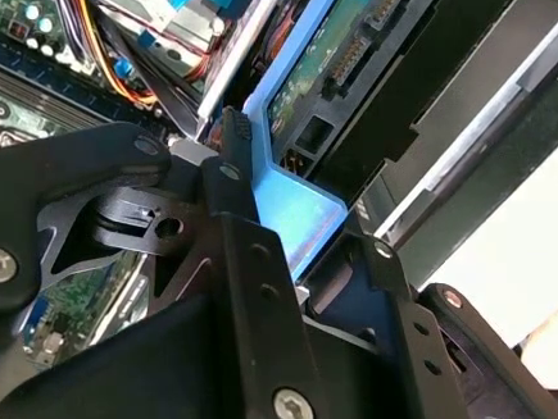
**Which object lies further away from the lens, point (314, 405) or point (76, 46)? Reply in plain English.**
As for point (314, 405) and point (76, 46), the farther away is point (76, 46).

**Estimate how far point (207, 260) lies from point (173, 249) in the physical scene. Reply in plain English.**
The distance from point (173, 249) to point (207, 260) is 2.2 cm.

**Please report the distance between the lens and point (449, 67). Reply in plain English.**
Point (449, 67) is at a depth of 13.3 cm.

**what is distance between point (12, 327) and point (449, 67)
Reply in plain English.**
The 3D distance between point (12, 327) and point (449, 67) comes to 11.6 cm.

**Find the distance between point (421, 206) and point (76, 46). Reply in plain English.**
Point (76, 46) lies at a distance from point (421, 206) of about 18.9 cm.

